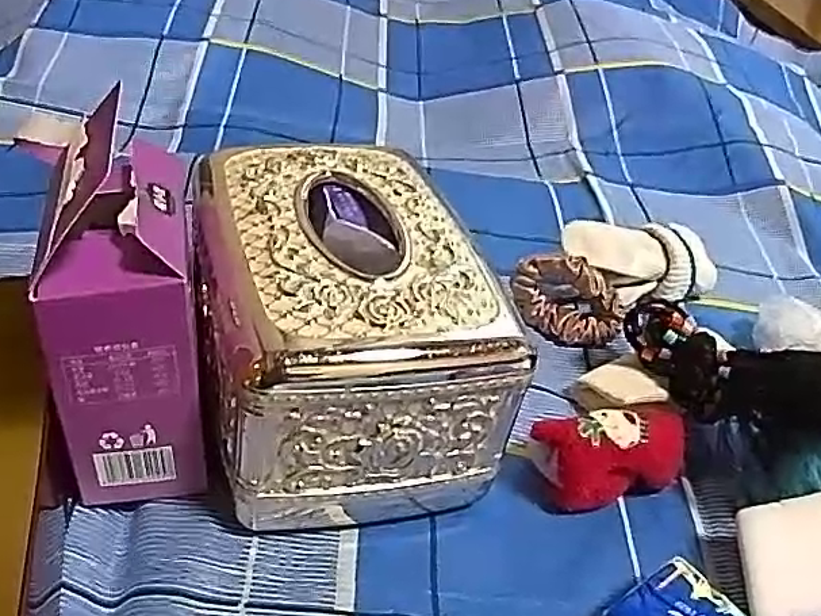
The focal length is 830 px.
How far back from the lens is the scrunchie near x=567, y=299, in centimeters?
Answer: 47.7 cm.
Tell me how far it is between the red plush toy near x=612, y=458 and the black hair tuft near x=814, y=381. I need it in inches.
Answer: 4.3 in.
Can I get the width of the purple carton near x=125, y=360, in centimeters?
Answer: 6.0 cm.
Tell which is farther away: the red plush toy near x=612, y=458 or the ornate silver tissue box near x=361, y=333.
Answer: The red plush toy.
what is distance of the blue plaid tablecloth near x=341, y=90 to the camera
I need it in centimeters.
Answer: 73.8 cm.
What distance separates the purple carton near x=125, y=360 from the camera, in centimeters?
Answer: 31.5 cm.
